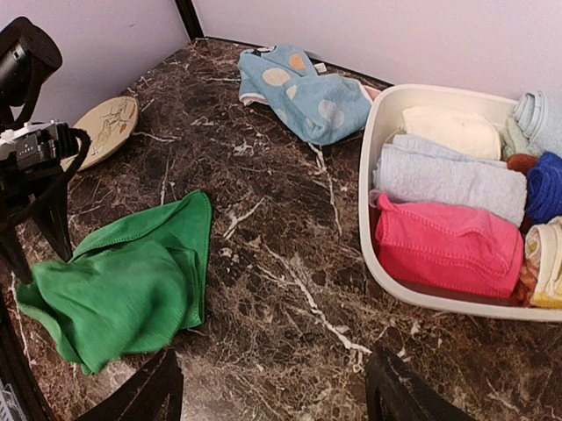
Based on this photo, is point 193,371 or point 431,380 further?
point 193,371

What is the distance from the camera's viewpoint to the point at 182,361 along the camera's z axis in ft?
0.933

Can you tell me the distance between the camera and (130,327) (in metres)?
0.245

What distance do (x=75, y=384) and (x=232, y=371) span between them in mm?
215

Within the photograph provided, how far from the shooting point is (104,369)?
0.941 ft

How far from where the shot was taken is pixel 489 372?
220 mm

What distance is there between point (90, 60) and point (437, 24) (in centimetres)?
68.8

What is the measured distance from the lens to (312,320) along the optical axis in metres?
0.288

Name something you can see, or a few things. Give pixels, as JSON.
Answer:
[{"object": "pale yellow rolled towel", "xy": [545, 264]}]

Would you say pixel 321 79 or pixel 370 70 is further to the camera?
pixel 370 70

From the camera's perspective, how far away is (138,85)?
600 mm

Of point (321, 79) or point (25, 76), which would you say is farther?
point (321, 79)

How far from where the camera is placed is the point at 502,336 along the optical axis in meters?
0.234

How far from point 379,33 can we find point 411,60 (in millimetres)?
66

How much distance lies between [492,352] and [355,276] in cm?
17.6

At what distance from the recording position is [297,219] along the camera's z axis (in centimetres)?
35.1

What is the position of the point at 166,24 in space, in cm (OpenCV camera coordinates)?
(-27.4, -47.9, 64.0)

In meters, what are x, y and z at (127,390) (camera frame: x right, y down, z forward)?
(-0.038, 0.048, 0.064)
